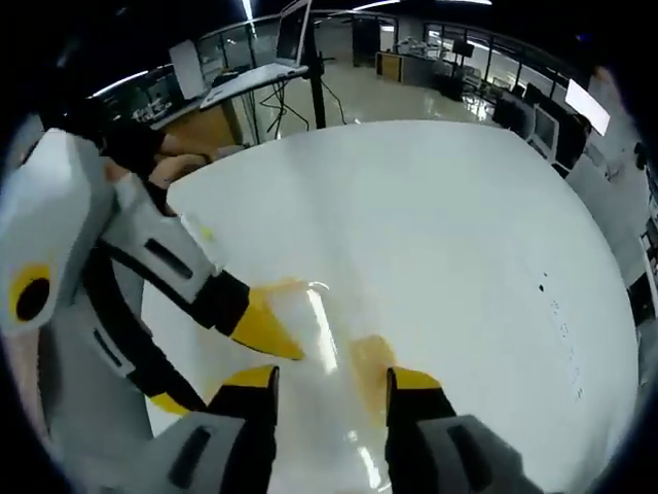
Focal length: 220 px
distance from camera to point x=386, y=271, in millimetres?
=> 244 mm
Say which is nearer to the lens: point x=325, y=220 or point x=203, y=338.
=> Point x=203, y=338
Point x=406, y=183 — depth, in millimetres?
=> 322 mm
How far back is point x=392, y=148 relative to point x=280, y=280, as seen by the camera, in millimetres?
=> 138 mm
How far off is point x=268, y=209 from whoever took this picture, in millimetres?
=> 308 mm
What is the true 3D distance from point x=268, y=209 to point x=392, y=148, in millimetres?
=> 276 mm
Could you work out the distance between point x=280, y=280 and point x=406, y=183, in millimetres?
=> 248 mm
